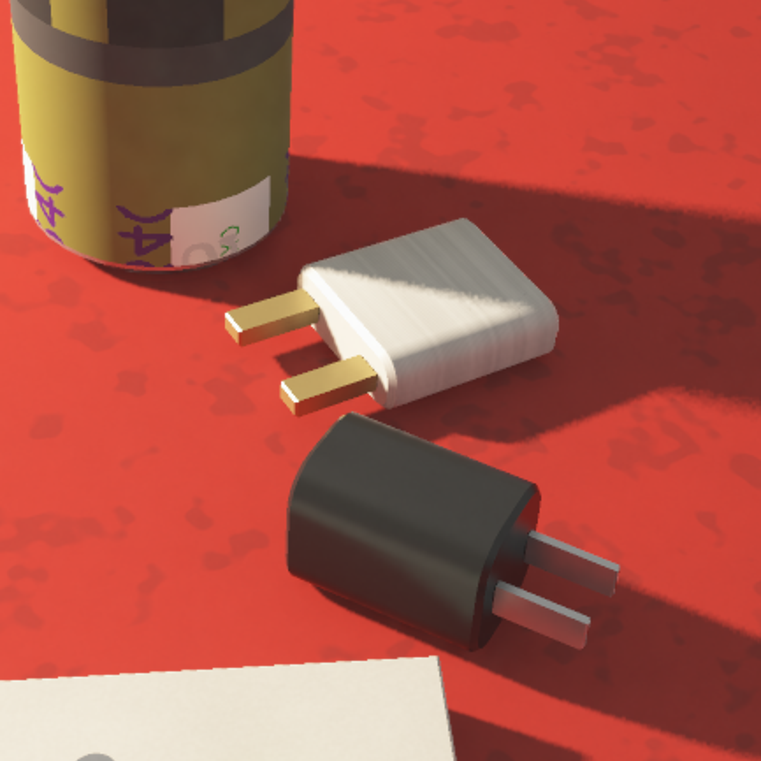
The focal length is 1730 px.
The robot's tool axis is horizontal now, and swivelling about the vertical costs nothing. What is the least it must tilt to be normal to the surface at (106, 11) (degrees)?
0

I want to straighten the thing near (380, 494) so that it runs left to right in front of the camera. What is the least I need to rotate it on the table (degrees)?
28

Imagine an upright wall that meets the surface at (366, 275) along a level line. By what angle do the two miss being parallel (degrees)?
90

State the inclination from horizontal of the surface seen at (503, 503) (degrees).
1

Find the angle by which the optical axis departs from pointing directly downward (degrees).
49

